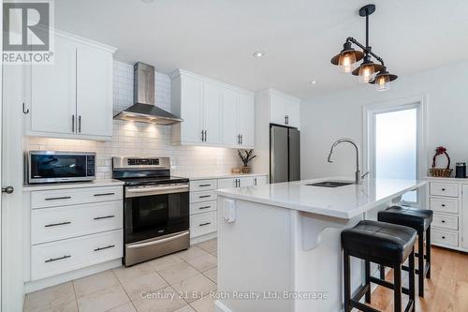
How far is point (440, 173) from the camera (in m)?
3.08
